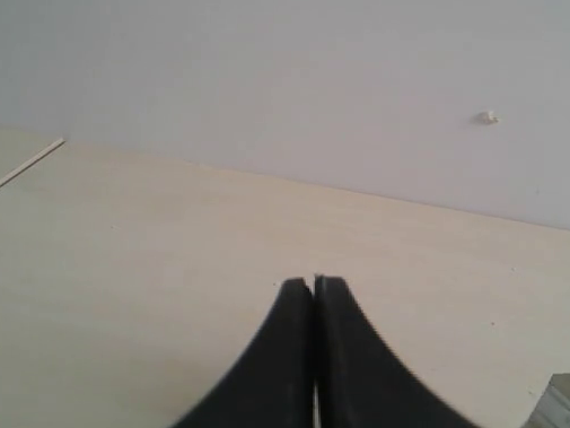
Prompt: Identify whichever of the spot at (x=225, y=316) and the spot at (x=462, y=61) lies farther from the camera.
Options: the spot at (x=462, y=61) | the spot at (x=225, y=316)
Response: the spot at (x=462, y=61)

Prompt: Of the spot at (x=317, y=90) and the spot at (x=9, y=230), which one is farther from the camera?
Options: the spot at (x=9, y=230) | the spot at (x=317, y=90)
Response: the spot at (x=317, y=90)

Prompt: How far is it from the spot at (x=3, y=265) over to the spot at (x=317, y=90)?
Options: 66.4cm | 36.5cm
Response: 36.5cm

